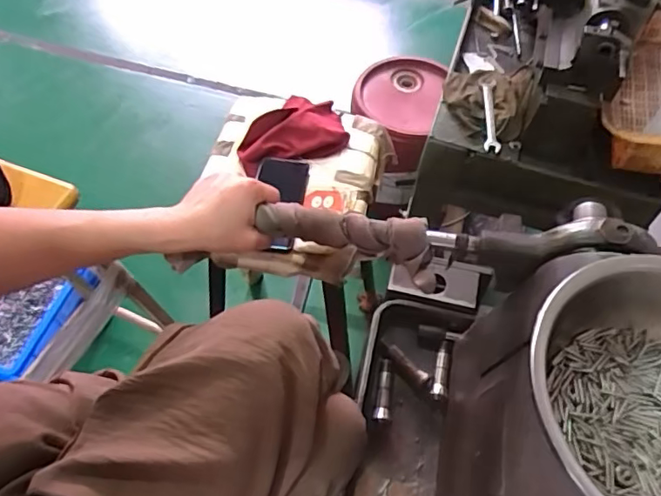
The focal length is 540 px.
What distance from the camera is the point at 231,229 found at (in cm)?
49.0

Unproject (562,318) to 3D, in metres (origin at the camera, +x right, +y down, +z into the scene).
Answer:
(0.167, 0.051, 0.385)

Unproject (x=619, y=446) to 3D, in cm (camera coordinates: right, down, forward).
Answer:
(18.4, 12.7, 33.9)

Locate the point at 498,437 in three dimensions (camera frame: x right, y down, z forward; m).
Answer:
(0.145, 0.163, 0.464)

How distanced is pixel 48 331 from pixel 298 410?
116.7 centimetres

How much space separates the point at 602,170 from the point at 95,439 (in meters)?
0.82

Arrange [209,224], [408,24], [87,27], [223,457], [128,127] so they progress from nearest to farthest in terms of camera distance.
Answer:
[223,457]
[209,224]
[128,127]
[87,27]
[408,24]

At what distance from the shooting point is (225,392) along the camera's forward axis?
0.41m

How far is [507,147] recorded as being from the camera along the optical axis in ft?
2.73

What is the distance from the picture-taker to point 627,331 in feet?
1.26

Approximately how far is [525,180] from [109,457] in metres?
0.70

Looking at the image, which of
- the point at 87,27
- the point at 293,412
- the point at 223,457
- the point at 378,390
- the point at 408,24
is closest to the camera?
the point at 223,457

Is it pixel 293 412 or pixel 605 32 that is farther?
pixel 605 32

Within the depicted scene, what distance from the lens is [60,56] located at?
1.97 m

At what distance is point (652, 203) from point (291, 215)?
597mm

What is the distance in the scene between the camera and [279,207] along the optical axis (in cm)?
52.0

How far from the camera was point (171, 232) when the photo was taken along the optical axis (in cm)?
46.6

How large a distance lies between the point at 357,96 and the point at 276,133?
2.152 feet

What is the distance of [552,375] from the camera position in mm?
365

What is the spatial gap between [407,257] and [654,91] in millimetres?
730

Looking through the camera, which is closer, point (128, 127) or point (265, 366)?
point (265, 366)

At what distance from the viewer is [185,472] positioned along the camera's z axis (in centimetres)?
38.4

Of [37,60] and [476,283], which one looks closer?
[476,283]
